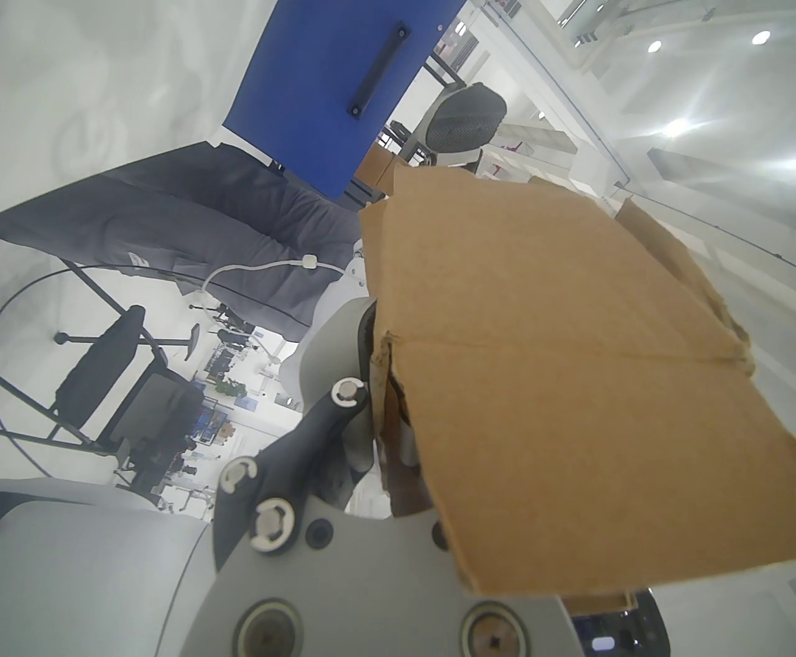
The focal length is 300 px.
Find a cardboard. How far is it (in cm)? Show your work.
Pixel: (377, 170)
Edges: (371, 187), (391, 153)
Apparent size = sqrt((391 - 371)^2 + (187 - 153)^2) = 39 px
True size ≈ 8.3 cm
Depth = focal length * true size / apparent size = 300 * 8.3 / 39 = 63.8 cm
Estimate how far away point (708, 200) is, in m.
3.974
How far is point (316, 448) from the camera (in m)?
0.073
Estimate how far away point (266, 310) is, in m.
0.727
